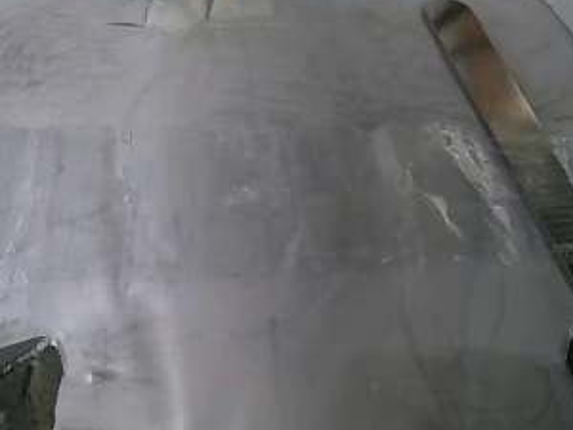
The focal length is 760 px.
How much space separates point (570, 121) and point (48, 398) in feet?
0.379

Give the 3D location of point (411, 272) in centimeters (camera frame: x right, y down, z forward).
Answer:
(1.9, 0.9, 11.8)

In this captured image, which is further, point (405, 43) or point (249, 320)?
point (405, 43)

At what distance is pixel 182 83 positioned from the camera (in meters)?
0.152

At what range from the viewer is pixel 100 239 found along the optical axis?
0.120 meters

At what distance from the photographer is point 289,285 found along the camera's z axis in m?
0.116

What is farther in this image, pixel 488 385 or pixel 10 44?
pixel 10 44

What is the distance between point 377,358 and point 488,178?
44 millimetres

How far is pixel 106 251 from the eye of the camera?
0.118 m

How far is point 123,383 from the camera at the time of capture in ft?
0.338

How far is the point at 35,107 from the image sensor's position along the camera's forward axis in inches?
5.66

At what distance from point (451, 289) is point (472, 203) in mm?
20

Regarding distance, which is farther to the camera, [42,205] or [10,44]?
[10,44]

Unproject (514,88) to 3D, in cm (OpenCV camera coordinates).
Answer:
(4.6, -2.5, 15.9)

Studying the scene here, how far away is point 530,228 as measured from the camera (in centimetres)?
12.7

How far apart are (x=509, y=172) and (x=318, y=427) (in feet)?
0.202

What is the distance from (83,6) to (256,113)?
0.055m

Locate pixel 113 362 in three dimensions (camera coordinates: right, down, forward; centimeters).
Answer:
(-2.4, 2.1, 10.5)

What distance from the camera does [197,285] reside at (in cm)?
11.5

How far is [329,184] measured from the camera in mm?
132

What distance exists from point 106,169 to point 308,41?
58 millimetres
